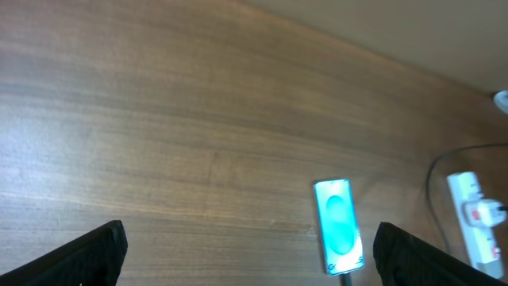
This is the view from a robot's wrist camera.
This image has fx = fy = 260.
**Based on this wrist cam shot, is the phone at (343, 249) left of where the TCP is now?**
no

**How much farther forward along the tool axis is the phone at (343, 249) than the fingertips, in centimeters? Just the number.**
22.2

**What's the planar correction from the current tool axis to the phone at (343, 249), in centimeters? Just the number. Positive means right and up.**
(14.2, -25.9)

